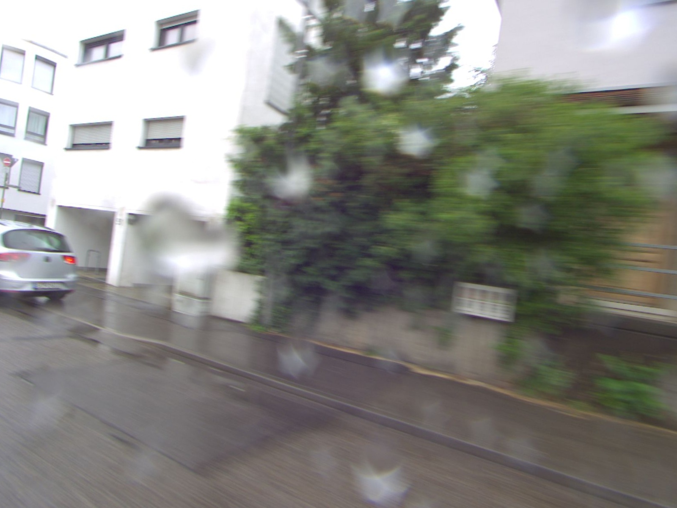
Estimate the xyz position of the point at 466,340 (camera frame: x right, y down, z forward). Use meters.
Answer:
(1.94, 1.27, 6.44)

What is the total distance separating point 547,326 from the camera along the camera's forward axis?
587 cm

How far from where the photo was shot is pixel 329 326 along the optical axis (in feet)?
24.8

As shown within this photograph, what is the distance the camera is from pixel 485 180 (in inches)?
188

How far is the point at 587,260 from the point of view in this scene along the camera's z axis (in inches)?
216

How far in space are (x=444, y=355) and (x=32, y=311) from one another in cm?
749

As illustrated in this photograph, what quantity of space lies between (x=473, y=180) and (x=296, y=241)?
3.15 m

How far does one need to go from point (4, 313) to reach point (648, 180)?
9.50m

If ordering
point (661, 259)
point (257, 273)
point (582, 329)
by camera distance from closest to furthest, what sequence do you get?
point (582, 329) < point (661, 259) < point (257, 273)

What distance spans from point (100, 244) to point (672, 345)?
662 inches

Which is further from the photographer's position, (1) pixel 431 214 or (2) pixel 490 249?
(1) pixel 431 214

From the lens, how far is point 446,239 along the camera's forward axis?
482 centimetres

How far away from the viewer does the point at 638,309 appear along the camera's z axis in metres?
6.71

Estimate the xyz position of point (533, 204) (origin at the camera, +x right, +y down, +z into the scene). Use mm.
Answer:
(2504, -614, 5551)

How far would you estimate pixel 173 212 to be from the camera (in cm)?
1120

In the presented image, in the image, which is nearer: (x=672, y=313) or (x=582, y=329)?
(x=582, y=329)

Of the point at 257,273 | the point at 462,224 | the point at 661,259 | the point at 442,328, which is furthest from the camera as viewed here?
the point at 257,273

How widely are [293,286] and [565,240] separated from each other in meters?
4.43

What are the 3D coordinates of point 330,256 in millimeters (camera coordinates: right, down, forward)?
(-148, 47, 7448)

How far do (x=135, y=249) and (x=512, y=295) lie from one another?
10833mm

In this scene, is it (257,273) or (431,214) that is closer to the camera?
(431,214)

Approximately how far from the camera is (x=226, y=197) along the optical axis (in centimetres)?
1027

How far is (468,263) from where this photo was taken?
18.9ft
